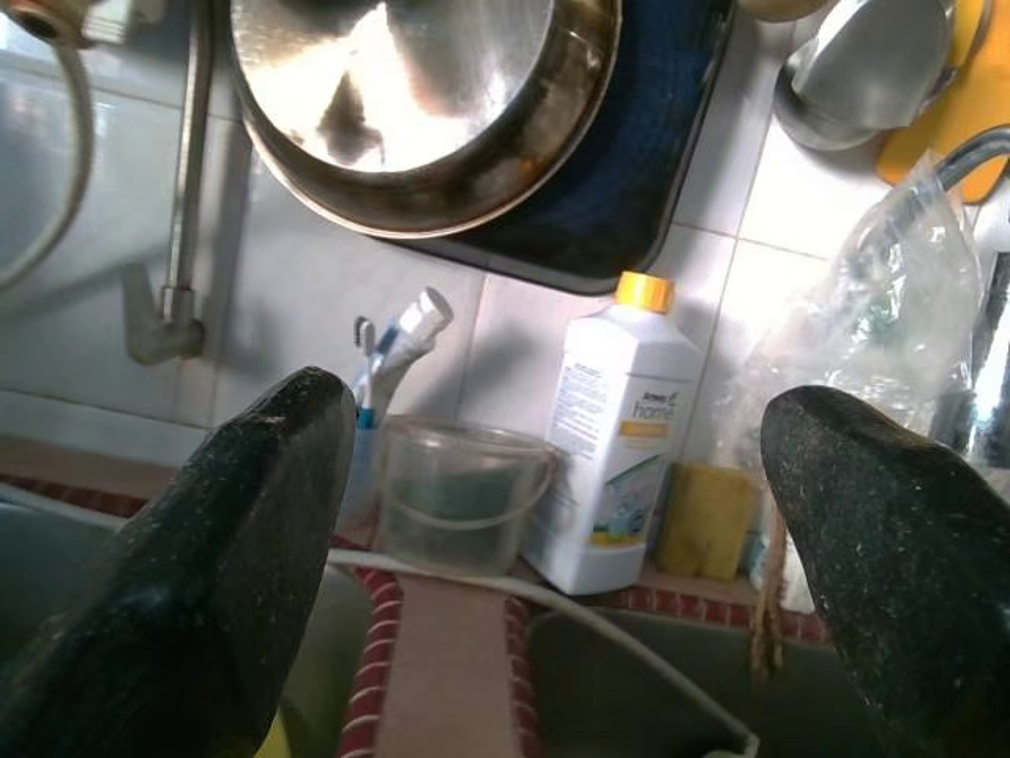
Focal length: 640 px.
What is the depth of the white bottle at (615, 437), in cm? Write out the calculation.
Actual size ≈ 22.4 cm
Edge pixels: (584, 593), (648, 277)
Size in the image = √((648 - 584)² + (593 - 277)²) = 322 px
Depth = focal length · actual size / size in the image = 640 · 22.4 / 322 = 44.5 cm
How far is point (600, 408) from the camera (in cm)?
43.1
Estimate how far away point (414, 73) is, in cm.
39.5
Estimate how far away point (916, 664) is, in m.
0.066
